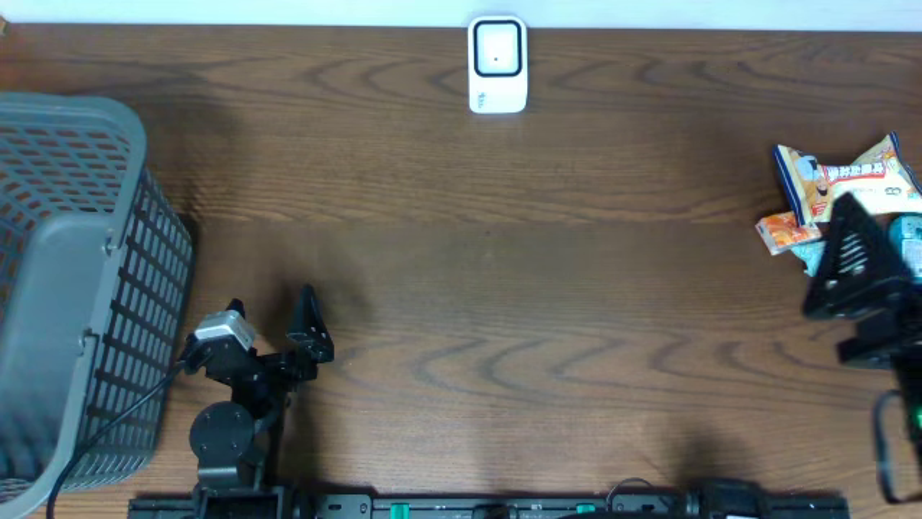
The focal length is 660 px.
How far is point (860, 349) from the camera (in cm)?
38.6
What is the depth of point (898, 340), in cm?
36.3
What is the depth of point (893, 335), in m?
0.37
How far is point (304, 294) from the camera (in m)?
0.72
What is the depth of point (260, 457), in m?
0.62
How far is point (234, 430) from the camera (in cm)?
58.7
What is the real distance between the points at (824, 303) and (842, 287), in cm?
1.5
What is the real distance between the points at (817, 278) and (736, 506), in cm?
37.1
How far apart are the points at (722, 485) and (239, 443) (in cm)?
50.1
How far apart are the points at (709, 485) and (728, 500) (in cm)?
2.5
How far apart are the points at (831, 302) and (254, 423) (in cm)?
47.0
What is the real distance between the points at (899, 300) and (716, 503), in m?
0.39
